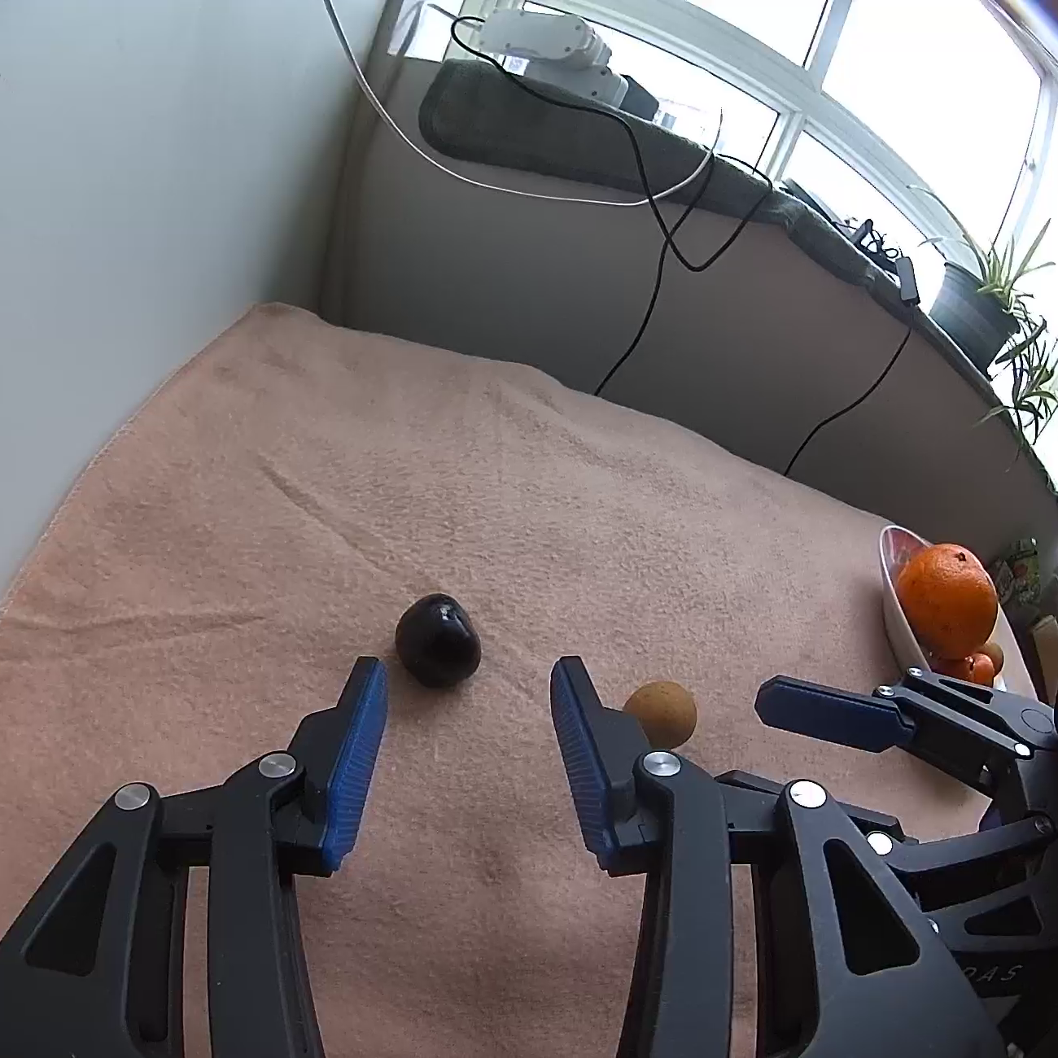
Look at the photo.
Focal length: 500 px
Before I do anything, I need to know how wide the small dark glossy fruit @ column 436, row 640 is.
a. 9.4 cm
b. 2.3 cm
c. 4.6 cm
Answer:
b. 2.3 cm
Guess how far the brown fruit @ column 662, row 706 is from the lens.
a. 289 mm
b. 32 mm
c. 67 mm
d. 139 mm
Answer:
d. 139 mm
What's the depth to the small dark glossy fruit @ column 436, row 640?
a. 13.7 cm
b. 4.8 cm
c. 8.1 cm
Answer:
a. 13.7 cm
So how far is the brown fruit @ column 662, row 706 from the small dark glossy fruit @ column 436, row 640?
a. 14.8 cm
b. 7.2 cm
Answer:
b. 7.2 cm
